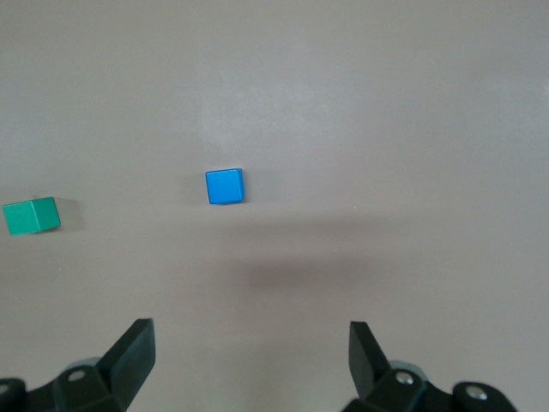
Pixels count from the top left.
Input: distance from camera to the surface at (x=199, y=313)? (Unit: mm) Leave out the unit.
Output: 579
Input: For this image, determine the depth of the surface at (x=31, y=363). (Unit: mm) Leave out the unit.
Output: 597
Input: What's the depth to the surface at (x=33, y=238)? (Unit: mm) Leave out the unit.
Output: 563
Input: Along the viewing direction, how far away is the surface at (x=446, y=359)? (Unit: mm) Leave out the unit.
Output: 586
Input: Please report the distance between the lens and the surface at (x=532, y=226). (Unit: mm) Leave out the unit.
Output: 550
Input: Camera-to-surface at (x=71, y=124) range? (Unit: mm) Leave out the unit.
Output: 536
